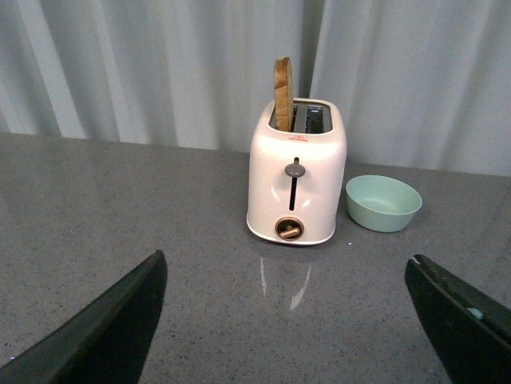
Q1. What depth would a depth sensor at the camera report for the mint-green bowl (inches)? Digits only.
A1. 22.3

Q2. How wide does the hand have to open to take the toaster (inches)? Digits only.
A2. 4.7

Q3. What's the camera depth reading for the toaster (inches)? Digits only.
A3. 14.5

